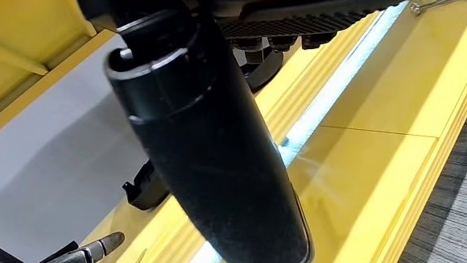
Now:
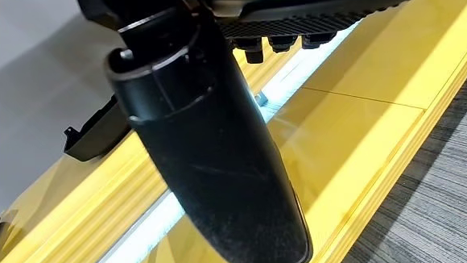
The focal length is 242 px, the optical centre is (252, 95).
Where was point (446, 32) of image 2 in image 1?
[446, 64]
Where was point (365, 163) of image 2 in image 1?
[389, 194]
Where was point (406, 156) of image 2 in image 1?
[427, 185]
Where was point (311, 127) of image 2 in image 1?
[333, 163]
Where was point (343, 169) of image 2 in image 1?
[369, 202]
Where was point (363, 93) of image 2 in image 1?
[378, 127]
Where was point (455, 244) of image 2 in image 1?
out of view
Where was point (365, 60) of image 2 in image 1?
[375, 95]
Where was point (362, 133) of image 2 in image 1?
[383, 165]
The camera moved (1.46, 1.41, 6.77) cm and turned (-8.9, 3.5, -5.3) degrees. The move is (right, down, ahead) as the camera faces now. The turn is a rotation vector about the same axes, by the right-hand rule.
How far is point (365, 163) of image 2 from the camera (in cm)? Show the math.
Same point in image 1: (389, 194)
Lens distortion: small
With the camera's turn undone = (389, 194) rotated by (8.9, -3.5, 5.3) degrees = (357, 161)
Disparity in x = 357 − 365 = -8 px, too small to triangulate
Estimated depth ≈ 44.3 cm
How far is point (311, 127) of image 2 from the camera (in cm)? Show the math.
Same point in image 1: (333, 163)
Lens distortion: small
With the camera's turn undone = (333, 163) rotated by (8.9, -3.5, 5.3) degrees = (310, 129)
Disparity in y = 129 − 127 = 2 px, too small to triangulate
Estimated depth ≈ 60.7 cm
